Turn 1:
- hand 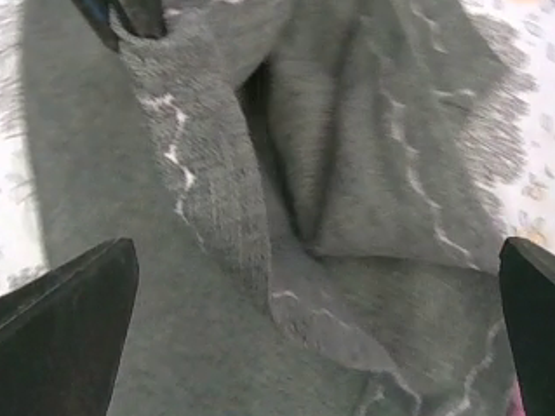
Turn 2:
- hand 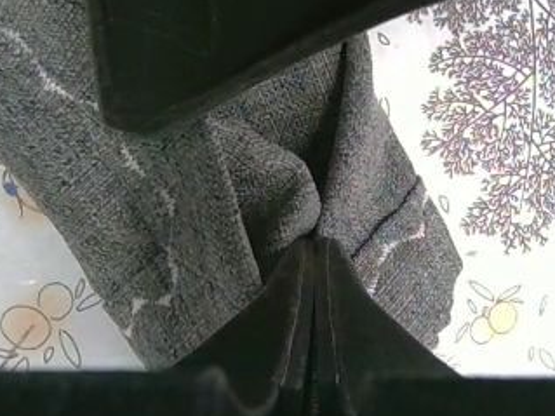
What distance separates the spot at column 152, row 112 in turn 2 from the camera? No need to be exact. 126 mm.
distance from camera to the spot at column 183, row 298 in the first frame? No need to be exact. 334 mm.
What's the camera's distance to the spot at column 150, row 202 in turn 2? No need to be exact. 162 mm.
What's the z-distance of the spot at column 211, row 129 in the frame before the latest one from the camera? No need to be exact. 165 mm.
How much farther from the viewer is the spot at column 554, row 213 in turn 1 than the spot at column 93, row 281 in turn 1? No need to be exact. 194 mm.
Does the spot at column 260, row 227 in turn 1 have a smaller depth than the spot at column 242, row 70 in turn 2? Nope.
